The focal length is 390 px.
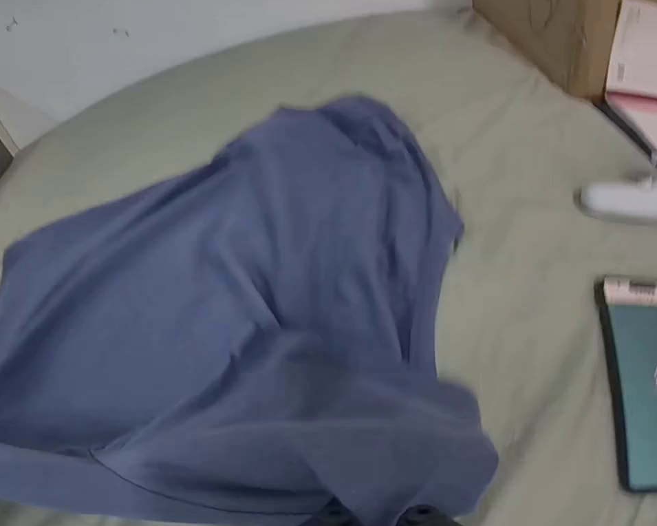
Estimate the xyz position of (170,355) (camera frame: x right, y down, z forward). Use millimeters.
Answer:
(-129, 70, 294)

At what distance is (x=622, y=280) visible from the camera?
9.87 inches

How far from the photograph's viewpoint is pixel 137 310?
0.334 m

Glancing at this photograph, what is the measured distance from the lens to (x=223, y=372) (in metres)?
0.268

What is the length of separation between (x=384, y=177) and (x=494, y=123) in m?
0.176

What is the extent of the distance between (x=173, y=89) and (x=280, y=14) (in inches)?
13.55

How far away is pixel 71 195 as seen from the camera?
58.3cm

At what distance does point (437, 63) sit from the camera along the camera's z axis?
0.578 m

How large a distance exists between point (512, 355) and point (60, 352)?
403 mm

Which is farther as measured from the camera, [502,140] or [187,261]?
[502,140]

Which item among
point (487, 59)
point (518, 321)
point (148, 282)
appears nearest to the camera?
point (518, 321)

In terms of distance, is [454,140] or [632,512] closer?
[632,512]

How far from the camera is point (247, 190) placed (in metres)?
0.386

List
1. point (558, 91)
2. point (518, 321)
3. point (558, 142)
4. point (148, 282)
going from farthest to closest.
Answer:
point (558, 91)
point (558, 142)
point (148, 282)
point (518, 321)

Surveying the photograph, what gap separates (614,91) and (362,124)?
0.379 m

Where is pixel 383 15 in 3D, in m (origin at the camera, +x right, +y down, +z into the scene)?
(0.119, -0.635, 0.875)

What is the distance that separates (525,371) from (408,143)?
0.254 meters

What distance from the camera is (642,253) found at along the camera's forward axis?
26.5cm

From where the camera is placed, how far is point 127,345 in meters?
0.313

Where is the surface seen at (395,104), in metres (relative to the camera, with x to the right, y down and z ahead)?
(0.084, -0.213, 0.492)

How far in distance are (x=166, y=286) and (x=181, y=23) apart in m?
0.916

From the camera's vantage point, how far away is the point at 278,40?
2.882 feet

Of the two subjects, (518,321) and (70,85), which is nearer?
(518,321)
